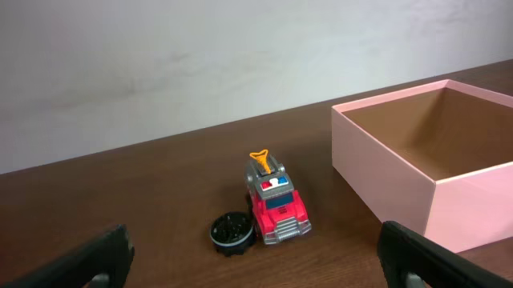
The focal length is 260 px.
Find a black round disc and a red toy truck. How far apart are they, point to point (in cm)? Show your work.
Black round disc: pixel (231, 233), depth ≈ 30.3 cm
Red toy truck: pixel (273, 203), depth ≈ 28.6 cm
Offset across the image ≈ 6.2 cm
Depth offset = 30.3 - 28.6 = 1.7 cm
Total distance = √(offset across the image² + depth offset²) = √(6.2² + 1.7²) = 6.4 cm
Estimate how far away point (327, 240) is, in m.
0.296
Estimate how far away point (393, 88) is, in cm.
65.7
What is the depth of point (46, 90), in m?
0.526
